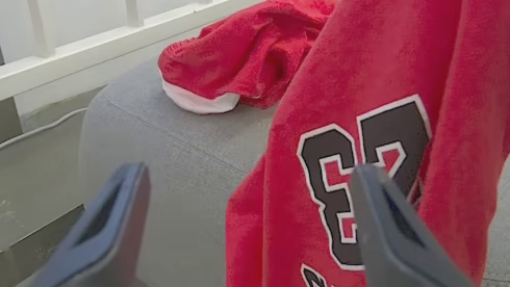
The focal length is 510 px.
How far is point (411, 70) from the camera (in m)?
0.225
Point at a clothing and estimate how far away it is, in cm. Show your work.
Location: (419, 83)
Edges: (281, 102), (503, 163)
Span in the image = sqrt((503 - 281)^2 + (163 - 102)^2) = 230 px
Actual span: about 10.9 cm
Depth = focal length * actual span / span in the image = 510 * 10.9 / 230 = 24.2 cm
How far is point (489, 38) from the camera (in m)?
0.197
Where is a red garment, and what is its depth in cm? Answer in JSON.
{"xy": [234, 66], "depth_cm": 48.9}
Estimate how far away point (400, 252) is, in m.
0.084
